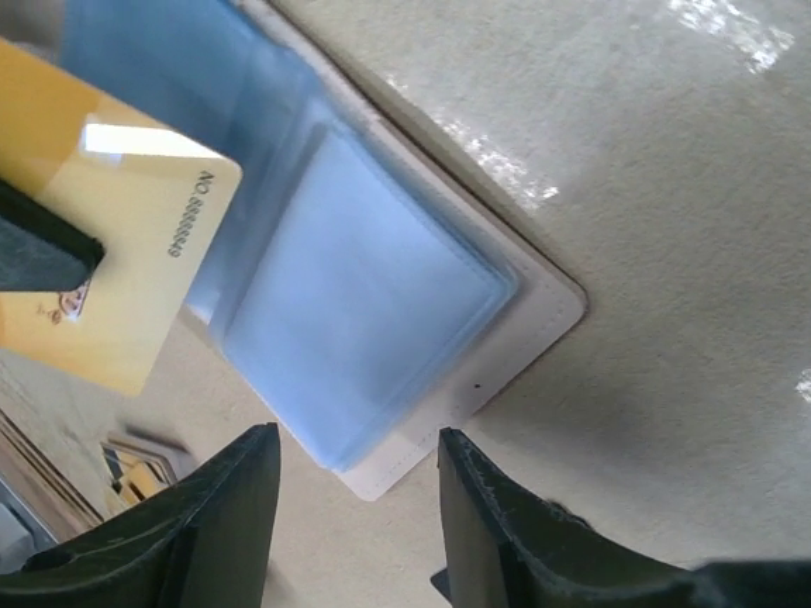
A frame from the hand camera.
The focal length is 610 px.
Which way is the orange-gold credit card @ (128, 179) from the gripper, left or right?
Easy: left.
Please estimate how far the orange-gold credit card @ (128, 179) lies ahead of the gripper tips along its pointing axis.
3.1 centimeters in the pointing direction.
